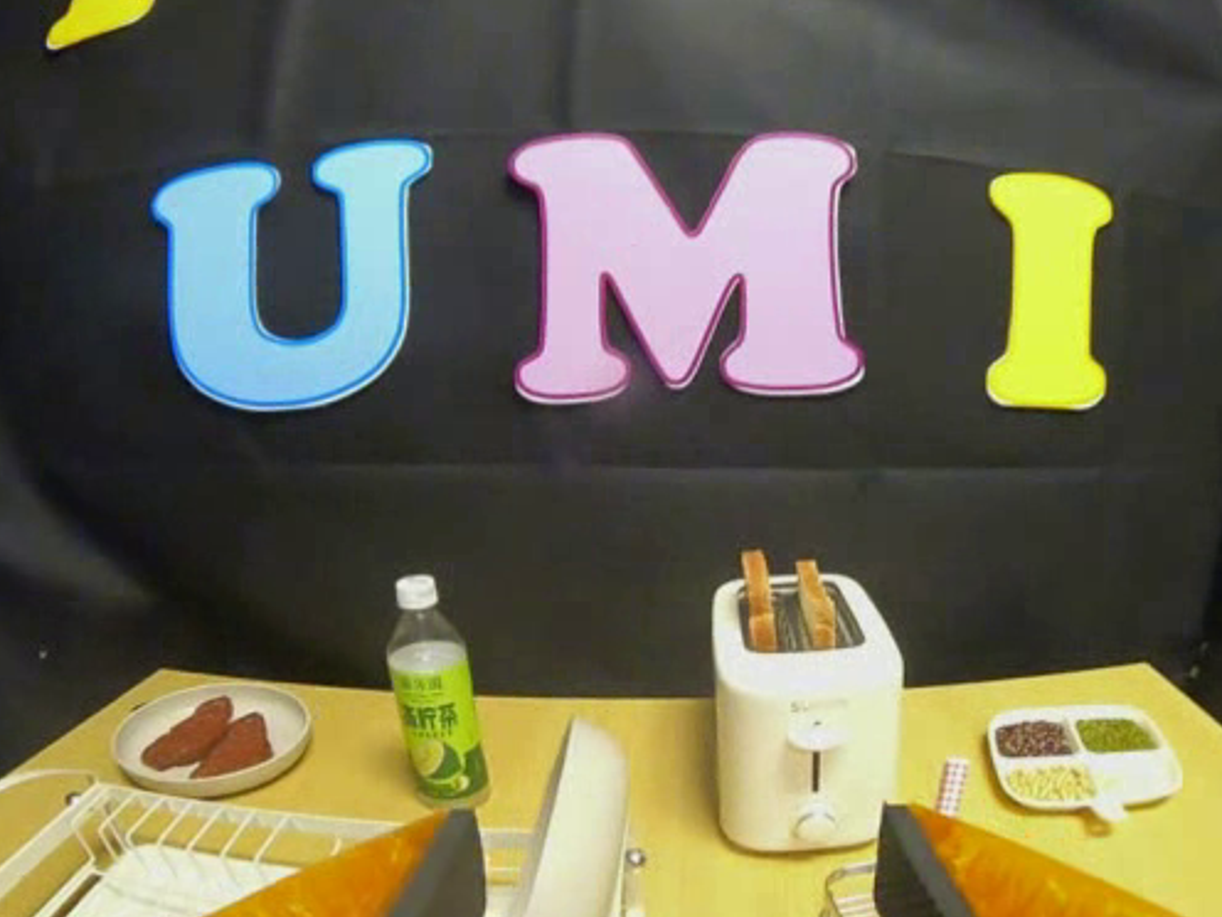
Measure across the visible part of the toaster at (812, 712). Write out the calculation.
Actual size ~ 11.4 cm
Edge pixels: (716, 717), (898, 709)
Size in pixels = sqrt((898 - 716)**2 + (717 - 709)**2) = 182 px
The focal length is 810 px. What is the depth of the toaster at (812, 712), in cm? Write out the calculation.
Depth = focal length * actual size / size in pixels = 810 * 11.4 / 182 = 50.7 cm
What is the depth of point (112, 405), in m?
0.738
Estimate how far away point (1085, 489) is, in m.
0.868
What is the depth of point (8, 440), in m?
0.734
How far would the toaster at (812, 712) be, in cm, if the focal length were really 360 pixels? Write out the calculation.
Depth = focal length * actual size / size in pixels = 360 * 11.4 / 182 = 22.5 cm
